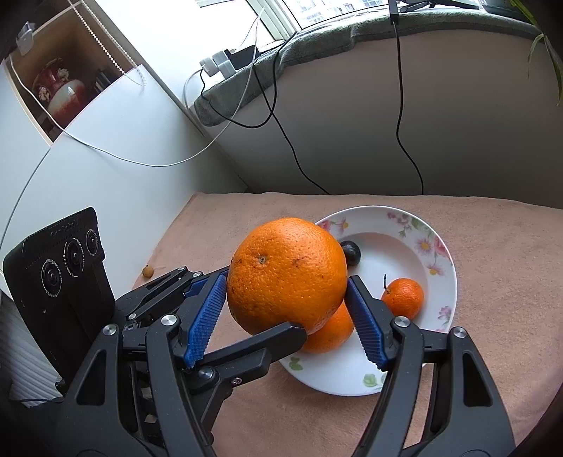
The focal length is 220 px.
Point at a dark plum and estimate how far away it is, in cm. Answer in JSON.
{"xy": [350, 251], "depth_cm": 20.5}
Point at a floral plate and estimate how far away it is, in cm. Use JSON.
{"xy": [433, 246], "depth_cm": 15.5}
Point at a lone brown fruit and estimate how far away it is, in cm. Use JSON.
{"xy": [147, 271], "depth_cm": 43.0}
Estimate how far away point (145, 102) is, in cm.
40.4
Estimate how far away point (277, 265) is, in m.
0.10
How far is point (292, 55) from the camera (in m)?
0.26
